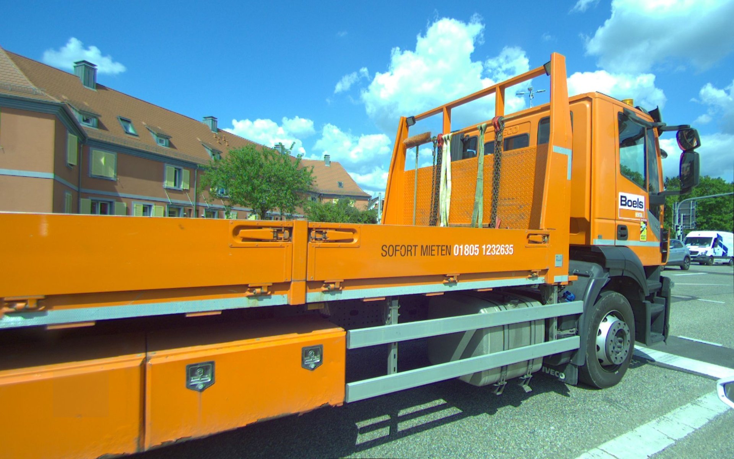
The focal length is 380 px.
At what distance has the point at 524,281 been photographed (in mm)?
2998

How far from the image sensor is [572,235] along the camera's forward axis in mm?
3832

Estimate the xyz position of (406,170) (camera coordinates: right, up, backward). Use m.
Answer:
(0.50, 0.82, -5.22)

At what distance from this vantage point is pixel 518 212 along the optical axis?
360cm

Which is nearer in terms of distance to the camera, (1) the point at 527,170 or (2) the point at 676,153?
(1) the point at 527,170

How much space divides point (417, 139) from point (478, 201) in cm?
130

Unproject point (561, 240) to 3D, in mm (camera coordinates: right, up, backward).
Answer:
(1984, -84, -3907)

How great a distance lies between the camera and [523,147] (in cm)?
356

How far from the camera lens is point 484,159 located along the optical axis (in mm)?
3967

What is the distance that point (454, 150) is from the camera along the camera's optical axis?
493 centimetres

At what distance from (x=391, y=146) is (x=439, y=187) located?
40.5 inches

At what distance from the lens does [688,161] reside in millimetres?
4056

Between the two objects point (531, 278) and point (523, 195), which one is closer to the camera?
point (531, 278)

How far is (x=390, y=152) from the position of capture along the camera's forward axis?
16.7 ft

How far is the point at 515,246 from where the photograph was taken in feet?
9.31

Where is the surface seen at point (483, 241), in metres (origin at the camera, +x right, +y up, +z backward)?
(0.80, -0.06, -2.65)

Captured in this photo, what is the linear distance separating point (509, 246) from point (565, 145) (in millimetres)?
1645

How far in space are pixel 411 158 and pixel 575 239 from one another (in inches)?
86.2

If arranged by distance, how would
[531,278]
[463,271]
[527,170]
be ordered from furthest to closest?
[527,170]
[531,278]
[463,271]

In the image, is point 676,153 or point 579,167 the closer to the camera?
point 579,167

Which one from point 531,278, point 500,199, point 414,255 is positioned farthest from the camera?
point 500,199

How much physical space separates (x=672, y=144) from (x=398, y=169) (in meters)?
3.22

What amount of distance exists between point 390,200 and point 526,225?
6.99ft
